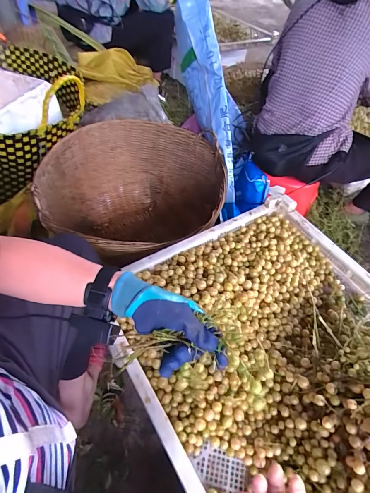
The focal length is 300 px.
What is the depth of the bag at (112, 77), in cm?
137.9
